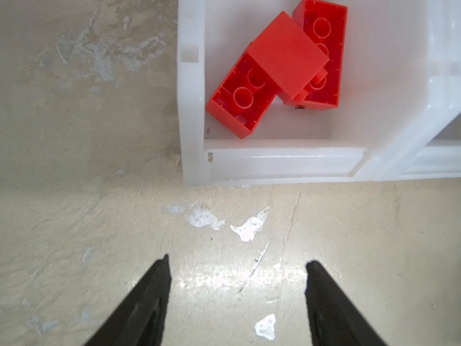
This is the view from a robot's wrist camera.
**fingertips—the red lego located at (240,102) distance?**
91 millimetres

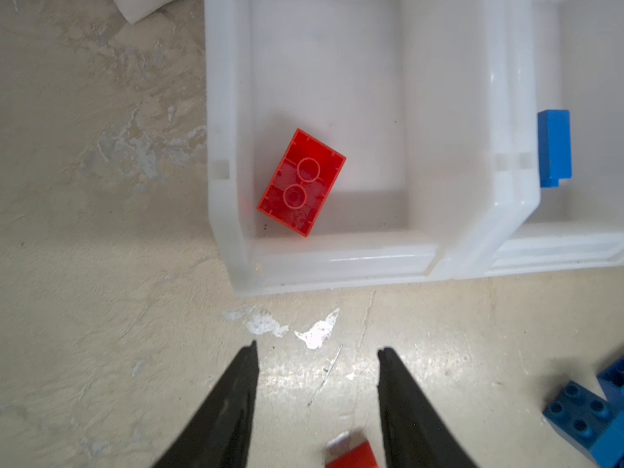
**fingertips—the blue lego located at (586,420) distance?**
209 millimetres

